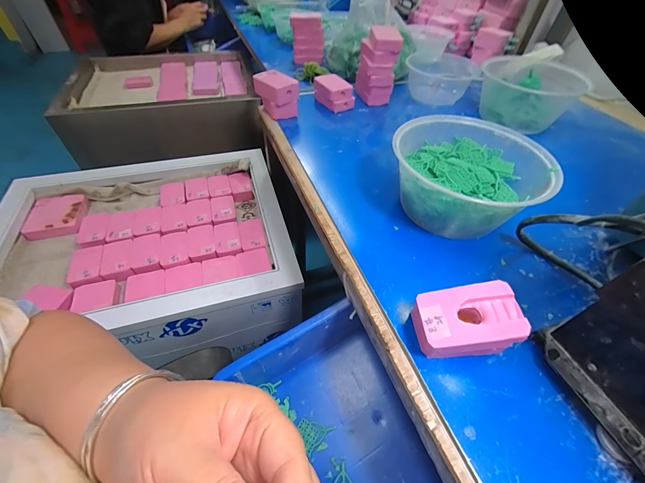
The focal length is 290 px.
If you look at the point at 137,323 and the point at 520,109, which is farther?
the point at 520,109

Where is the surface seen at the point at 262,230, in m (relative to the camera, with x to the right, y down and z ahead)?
(-0.115, -0.021, 0.552)

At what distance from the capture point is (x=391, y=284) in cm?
28.3

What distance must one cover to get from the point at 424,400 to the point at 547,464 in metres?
0.081

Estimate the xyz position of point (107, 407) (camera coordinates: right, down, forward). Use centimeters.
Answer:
(-11.9, 9.2, 16.1)

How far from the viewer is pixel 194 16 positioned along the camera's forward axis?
3.343 feet

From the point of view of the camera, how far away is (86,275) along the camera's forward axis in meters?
0.468

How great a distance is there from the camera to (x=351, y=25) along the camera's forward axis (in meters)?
0.590

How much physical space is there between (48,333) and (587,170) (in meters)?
0.674

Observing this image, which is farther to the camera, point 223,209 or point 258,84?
point 223,209

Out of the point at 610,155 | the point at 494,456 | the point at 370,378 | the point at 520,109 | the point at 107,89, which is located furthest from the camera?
the point at 107,89

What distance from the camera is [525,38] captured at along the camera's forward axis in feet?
2.208

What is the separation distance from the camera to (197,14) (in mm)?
1037

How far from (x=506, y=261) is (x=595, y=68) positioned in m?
0.652

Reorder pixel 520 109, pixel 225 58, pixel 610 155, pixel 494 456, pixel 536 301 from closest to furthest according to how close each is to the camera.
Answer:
pixel 494 456 < pixel 536 301 < pixel 610 155 < pixel 520 109 < pixel 225 58

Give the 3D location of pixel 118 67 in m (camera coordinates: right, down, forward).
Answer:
(-0.658, -0.562, 0.934)

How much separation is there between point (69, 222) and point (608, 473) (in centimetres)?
77.9

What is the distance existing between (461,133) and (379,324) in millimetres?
268

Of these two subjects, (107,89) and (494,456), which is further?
(107,89)

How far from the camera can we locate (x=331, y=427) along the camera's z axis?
0.332 metres

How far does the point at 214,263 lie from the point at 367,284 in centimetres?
32.7

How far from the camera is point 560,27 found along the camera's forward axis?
623 mm

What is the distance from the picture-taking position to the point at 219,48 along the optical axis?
3.378 feet
